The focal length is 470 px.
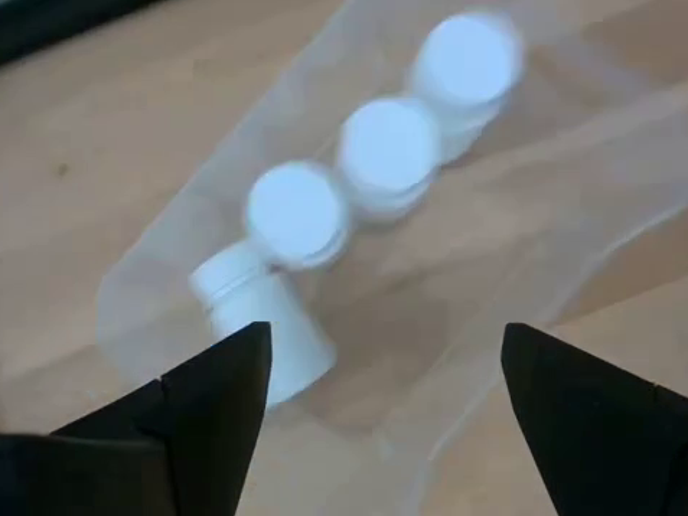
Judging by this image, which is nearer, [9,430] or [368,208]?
[368,208]

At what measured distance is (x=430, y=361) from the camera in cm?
24.5

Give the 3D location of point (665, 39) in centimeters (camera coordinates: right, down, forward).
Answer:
(17.0, -11.6, 25.2)

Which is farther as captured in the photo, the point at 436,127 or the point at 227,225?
the point at 227,225

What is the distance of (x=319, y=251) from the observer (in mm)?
181

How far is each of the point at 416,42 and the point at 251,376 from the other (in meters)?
0.223

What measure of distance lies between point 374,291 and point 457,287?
0.044 m

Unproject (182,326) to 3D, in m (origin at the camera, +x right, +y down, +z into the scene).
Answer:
(-0.087, 0.037, 0.247)

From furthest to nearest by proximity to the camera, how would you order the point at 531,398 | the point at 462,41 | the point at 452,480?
the point at 452,480 > the point at 462,41 > the point at 531,398

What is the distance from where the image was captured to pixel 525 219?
0.815 ft

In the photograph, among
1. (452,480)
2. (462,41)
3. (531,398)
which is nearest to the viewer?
(531,398)

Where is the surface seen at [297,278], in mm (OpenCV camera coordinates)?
(-25, 11, 249)

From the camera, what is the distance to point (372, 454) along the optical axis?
243 mm

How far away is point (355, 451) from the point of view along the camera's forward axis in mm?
243

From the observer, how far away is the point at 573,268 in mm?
247

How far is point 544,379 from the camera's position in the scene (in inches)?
3.40

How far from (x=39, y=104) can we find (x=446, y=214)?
23.0cm

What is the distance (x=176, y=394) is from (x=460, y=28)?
17.1 centimetres

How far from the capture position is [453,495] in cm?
24.2

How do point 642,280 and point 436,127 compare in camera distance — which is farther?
point 642,280

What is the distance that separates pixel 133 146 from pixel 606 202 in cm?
25.4

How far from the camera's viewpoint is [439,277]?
248mm

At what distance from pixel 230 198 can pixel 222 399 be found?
187 millimetres
